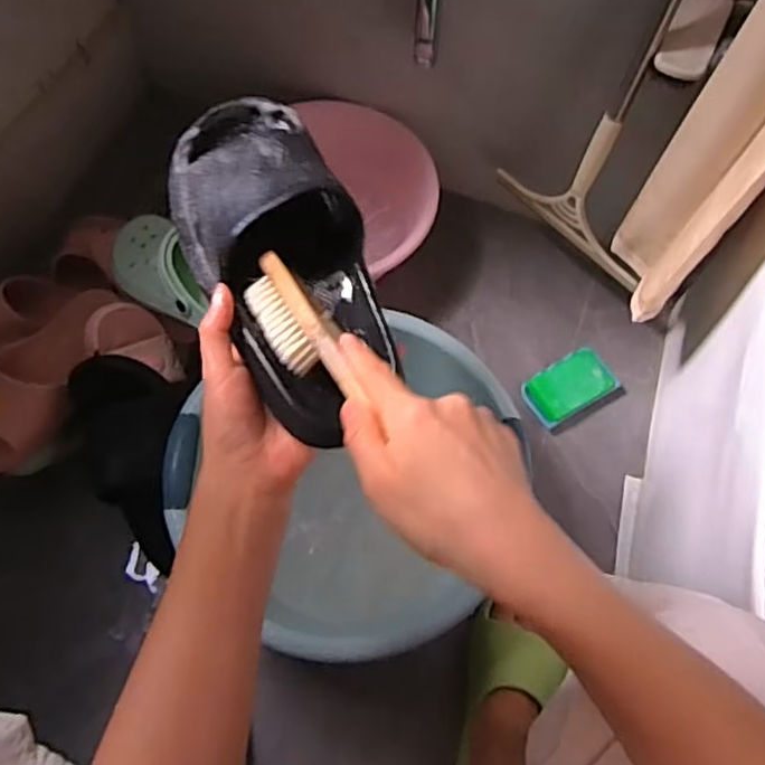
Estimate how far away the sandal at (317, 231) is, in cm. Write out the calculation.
Opposite edges: (179, 137), (342, 440)
Real size ≈ 22.9 cm
Size in pixels = √((342 − 179)² + (440 − 137)²) = 344 px
Focal length ≈ 710 px
Distance from the camera = focal length × real size / size in pixels = 710 × 22.9 / 344 = 47.3 cm
